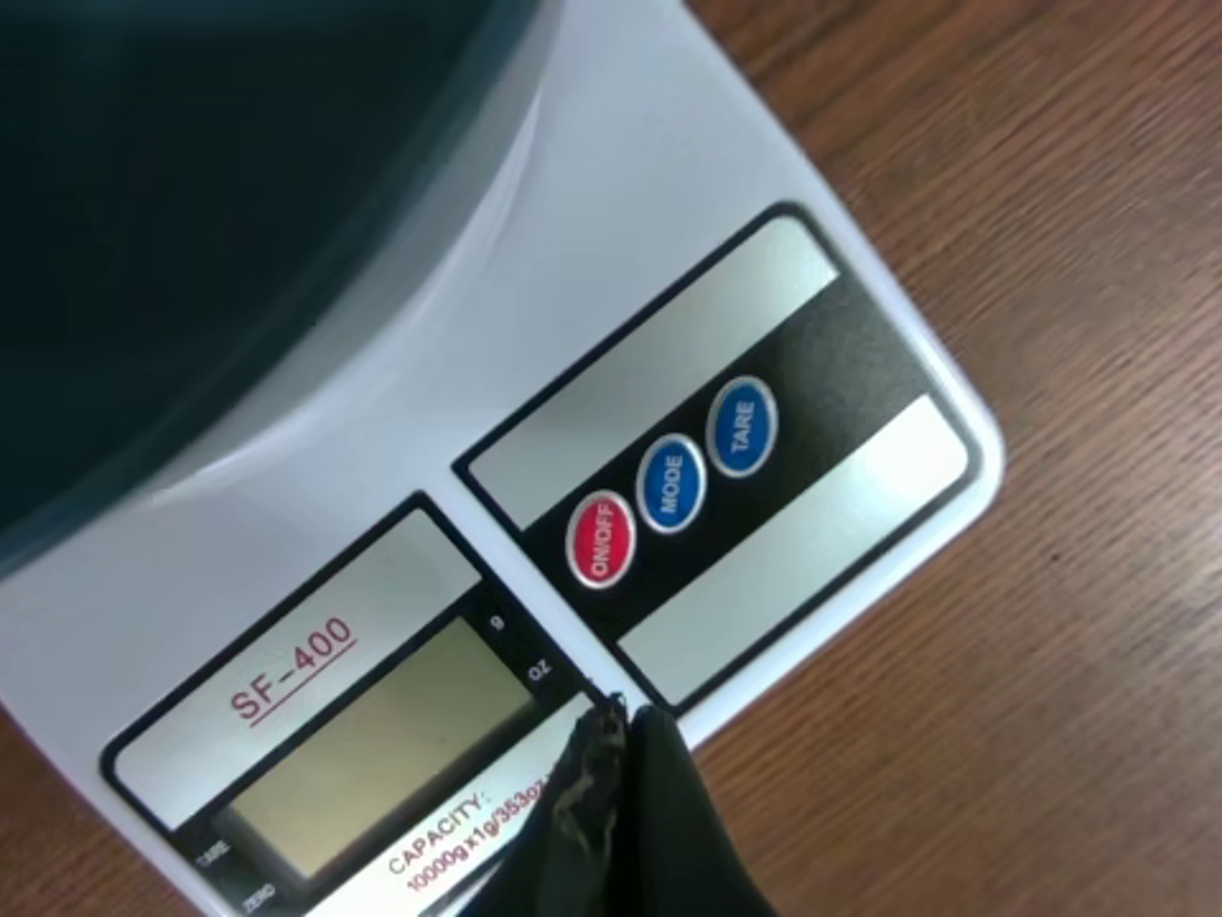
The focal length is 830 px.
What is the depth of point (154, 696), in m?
0.13
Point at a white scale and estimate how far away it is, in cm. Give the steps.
Location: (571, 487)
Opposite edges: (103, 814), (834, 199)
Span in the image = sqrt((834 - 103)**2 + (814 - 199)**2) = 955 px
Real span ~ 15.4 cm
Depth = focal length * real span / span in the image = 830 * 15.4 / 955 = 13.4 cm
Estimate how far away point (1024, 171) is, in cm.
15.2
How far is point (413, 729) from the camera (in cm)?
13.4
